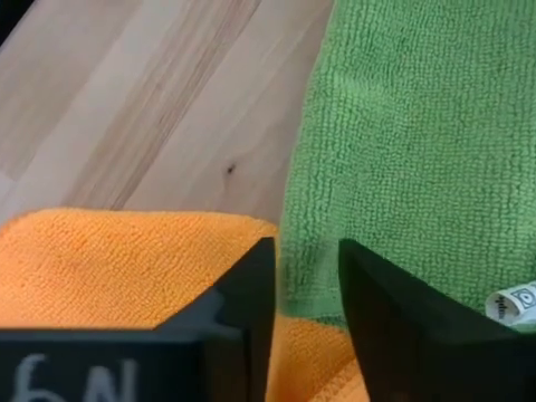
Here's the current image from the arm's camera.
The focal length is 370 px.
finger-to-orange cloth near (77, 268) gap	80 mm
finger-to-green towel near (459, 166) gap	66 mm
finger-to-small white label near (520, 305) gap	68 mm
